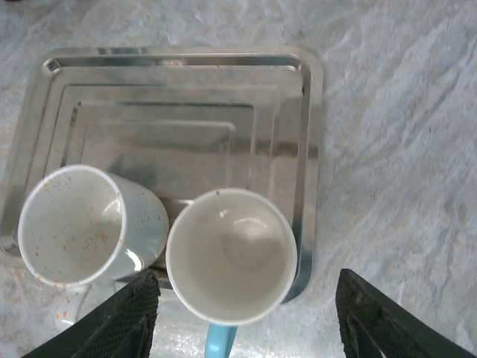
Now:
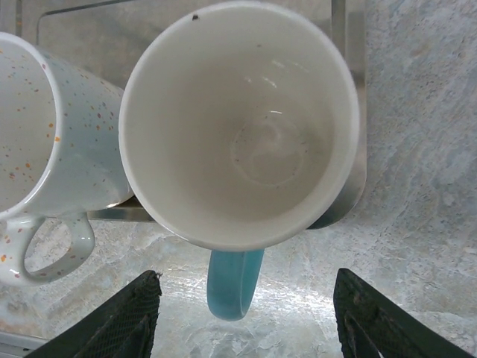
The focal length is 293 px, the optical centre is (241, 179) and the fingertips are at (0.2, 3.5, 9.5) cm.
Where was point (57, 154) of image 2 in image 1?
[119, 250]
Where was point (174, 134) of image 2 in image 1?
[193, 245]
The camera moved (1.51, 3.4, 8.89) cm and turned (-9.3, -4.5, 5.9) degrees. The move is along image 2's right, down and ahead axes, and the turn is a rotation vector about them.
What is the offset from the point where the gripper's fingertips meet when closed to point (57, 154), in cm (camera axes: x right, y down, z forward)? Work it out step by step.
Same point in image 1: (119, 250)
Lens distortion: small
Without the rotation = (119, 250) rotated by (9.3, 4.5, -5.9) degrees = (153, 210)
Disparity in x = 153 - 57 = 96 px
Pixels from centre = 153 - 241 = -88 px
Depth = (focal length * move right - pixels from centre * move ahead) / disparity = (293 * 1.51 - (-88) * 8.89) / 96 = (442.43 - (-782.32)) / 96 = 1224.75 / 96 = 12.8 cm
Right of the camera = (x - centre x) * depth / focal length = (57 - 241) * 12.8 / 293 = -8.0 cm
Down from the camera = (y - centre y) * depth / focal length = (154 - 179) * 12.8 / 293 = -1.1 cm
Offset = (right, down, depth) - fingertips = (-8.0, -1.1, 12.8) - (0.2, 3.5, 9.5) = (-8.2, -4.6, 3.3) cm
Between the fingers? no
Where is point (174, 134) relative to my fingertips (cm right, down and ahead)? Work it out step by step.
Same point in image 1: (193, 245)
Lens distortion: small
Without the rotation = (193, 245) rotated by (9.3, 4.5, -5.9) degrees = (222, 199)
Disparity in y = 199 - 134 = 65 px
Pixels from centre = 199 - 179 = 20 px
Depth = (focal length * move down - pixels from centre * move ahead) / disparity = (293 * 3.4 - 20 * 8.89) / 65 = (996.2 - 177.8) / 65 = 818.4 / 65 = 12.6 cm
Right of the camera = (x - centre x) * depth / focal length = (174 - 241) * 12.6 / 293 = -2.9 cm
Down from the camera = (y - centre y) * depth / focal length = (134 - 179) * 12.6 / 293 = -1.9 cm
Offset = (right, down, depth) - fingertips = (-2.9, -1.9, 12.6) - (0.2, 3.5, 9.5) = (-3.1, -5.4, 3.1) cm
Between the fingers? no
